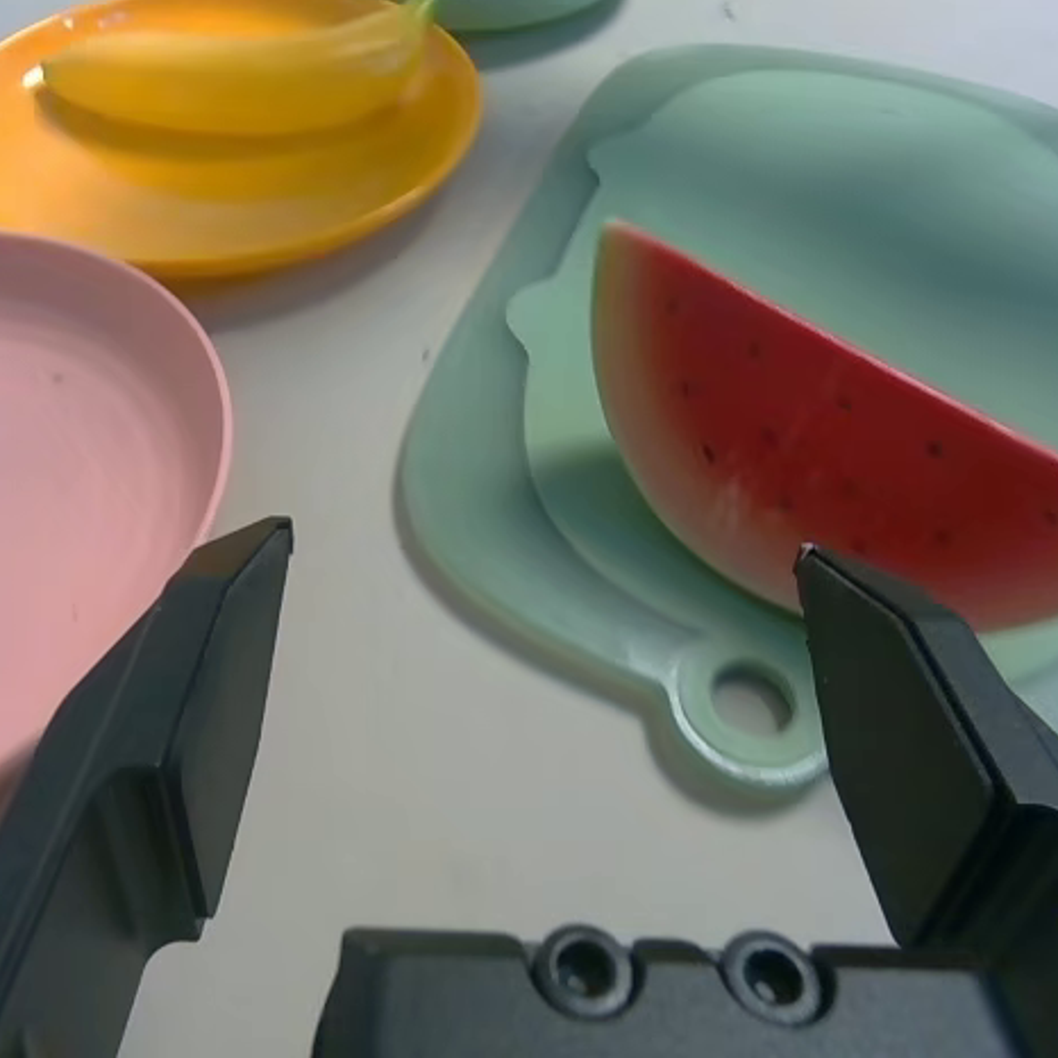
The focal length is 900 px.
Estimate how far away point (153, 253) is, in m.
0.29
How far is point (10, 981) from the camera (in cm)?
6.3
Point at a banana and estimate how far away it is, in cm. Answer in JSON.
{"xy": [205, 82], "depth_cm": 32.6}
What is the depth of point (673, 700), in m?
0.19
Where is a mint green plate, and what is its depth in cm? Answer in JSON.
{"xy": [734, 150], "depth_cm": 34.3}
